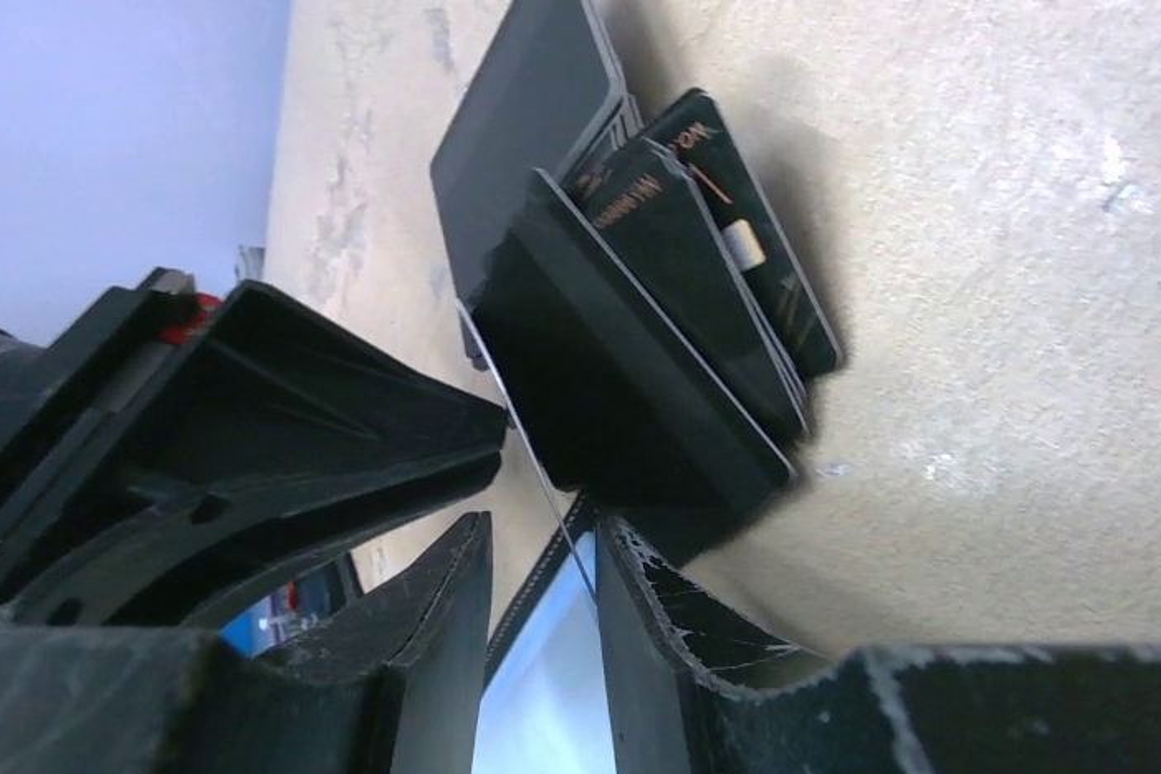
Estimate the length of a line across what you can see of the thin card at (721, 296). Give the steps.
Physical size ≈ 5.3 cm
Opposite edges: (609, 160), (785, 374)
Apparent size = √((785 - 609)² + (374 - 160)²) = 277 px
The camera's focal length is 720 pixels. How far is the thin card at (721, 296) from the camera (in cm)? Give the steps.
Distance from the camera = focal length · physical size / apparent size = 720 · 5.3 / 277 = 13.8 cm
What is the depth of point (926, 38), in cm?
11.2
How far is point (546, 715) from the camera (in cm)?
19.7
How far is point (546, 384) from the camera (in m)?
0.170
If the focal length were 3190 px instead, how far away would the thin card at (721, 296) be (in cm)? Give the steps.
Distance from the camera = focal length · physical size / apparent size = 3190 · 5.3 / 277 = 61.0 cm
